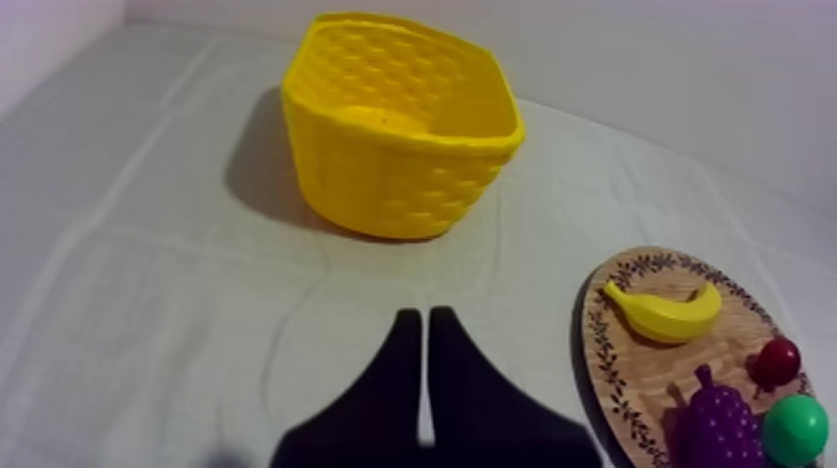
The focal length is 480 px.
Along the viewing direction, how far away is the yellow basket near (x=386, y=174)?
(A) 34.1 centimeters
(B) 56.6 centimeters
(A) 34.1 centimeters

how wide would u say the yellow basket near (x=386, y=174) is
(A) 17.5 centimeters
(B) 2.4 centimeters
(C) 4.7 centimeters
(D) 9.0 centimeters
(A) 17.5 centimeters

